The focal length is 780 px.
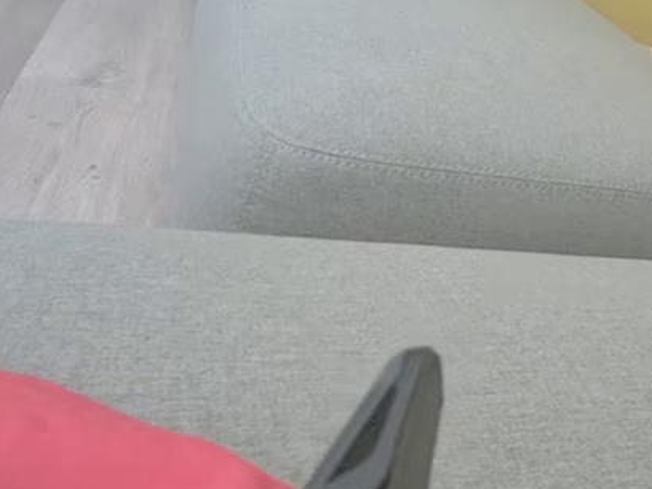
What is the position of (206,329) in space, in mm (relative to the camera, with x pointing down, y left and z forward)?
(31, 40, 305)

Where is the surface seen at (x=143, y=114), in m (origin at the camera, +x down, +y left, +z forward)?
(-0.205, 0.275, 1.415)

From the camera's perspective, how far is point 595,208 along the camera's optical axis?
23.65 inches

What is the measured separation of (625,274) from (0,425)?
0.295m

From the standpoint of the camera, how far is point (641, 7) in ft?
3.756

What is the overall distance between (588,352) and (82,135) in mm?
1108

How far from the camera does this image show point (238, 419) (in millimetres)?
259

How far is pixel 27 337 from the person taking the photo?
0.293 m

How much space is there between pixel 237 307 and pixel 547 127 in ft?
1.303

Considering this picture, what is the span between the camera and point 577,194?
60.0 centimetres

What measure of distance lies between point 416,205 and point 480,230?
5.2 centimetres

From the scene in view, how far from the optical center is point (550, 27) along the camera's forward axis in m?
0.900

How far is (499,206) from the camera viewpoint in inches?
23.19

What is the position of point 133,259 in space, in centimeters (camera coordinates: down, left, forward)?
(0.7, 7.4, 35.5)

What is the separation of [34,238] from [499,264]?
0.653 ft

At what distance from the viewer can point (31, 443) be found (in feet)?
0.682

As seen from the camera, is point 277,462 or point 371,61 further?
point 371,61

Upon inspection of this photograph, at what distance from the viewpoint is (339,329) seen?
31.1cm
